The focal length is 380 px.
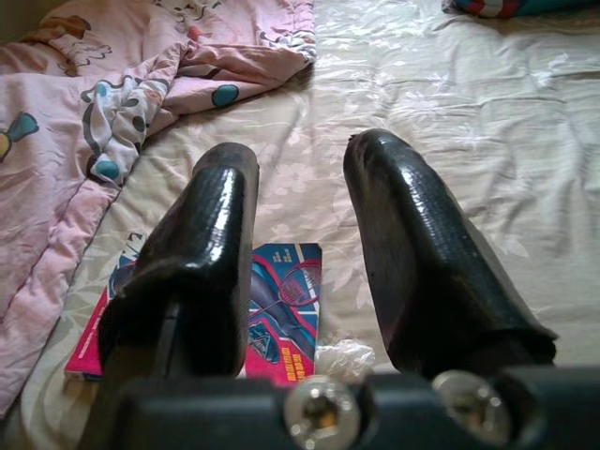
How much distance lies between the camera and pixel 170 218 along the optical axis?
0.08 m

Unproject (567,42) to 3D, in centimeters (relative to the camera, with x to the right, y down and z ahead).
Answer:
(56.3, -36.6, 77.2)

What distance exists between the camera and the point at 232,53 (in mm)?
655

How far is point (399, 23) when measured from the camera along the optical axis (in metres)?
0.88

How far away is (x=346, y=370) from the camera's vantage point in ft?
1.02

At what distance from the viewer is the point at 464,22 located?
85.9 cm

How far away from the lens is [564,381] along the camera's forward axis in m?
0.06

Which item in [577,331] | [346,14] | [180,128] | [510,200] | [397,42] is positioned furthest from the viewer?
[346,14]

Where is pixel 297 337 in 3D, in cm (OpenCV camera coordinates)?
(0.1, 10.3, 32.7)

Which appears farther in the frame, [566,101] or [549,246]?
[566,101]

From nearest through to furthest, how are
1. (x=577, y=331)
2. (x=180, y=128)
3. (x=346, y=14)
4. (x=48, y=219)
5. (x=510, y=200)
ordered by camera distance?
(x=577, y=331)
(x=48, y=219)
(x=510, y=200)
(x=180, y=128)
(x=346, y=14)

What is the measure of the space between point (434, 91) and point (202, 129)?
1.334 ft

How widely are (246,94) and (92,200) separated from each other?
0.31m

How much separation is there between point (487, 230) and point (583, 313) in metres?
0.12

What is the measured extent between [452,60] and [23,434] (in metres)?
0.84

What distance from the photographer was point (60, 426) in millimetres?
301

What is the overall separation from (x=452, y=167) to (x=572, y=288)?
208mm

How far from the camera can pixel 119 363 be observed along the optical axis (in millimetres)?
69

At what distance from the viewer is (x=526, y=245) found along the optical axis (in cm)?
41.3

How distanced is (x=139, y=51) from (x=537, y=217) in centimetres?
75.6

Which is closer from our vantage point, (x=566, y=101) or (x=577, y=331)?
(x=577, y=331)

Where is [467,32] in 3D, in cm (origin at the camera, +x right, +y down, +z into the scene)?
(37.9, -41.4, 82.5)

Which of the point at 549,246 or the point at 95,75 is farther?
the point at 95,75
